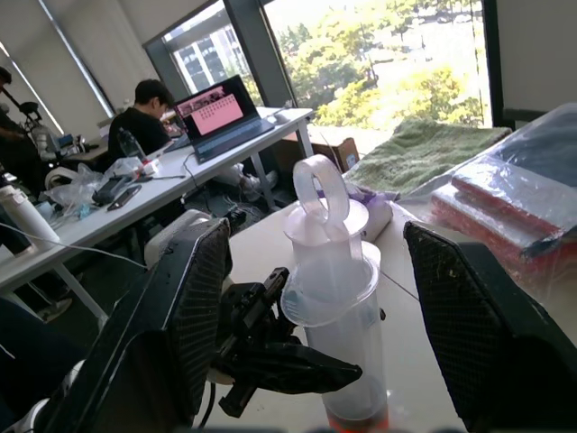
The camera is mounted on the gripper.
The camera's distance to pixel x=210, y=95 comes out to 1565 millimetres.
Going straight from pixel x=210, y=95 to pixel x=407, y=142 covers 1075 millimetres.
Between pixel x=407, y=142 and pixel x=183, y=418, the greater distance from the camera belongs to pixel x=407, y=142.
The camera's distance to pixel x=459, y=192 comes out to 478 millimetres.
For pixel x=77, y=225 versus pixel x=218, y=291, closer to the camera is pixel x=218, y=291.
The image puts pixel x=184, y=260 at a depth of 73 millimetres.
